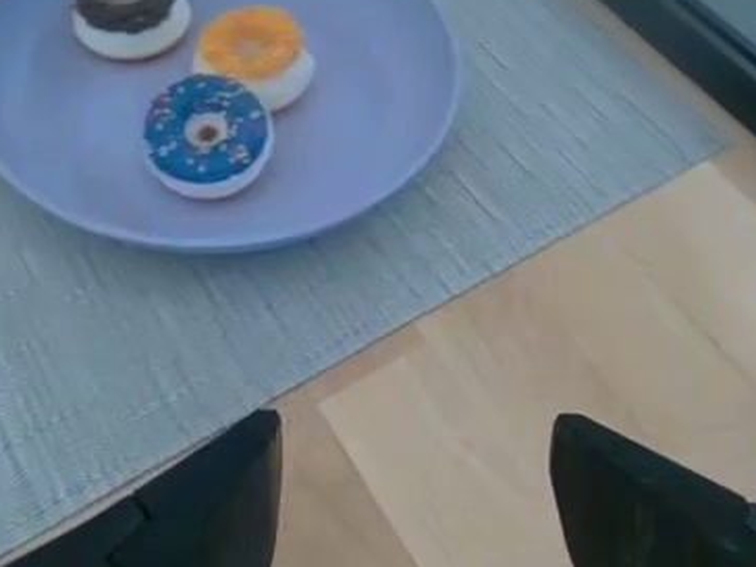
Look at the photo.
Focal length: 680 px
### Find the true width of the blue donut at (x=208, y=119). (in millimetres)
47 mm.

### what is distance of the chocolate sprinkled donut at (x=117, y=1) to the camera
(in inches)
11.4 in.

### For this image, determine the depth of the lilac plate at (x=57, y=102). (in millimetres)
280 mm.

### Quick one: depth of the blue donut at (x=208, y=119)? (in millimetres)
258 mm.

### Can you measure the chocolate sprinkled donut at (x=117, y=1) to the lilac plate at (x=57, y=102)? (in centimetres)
5.3 cm.

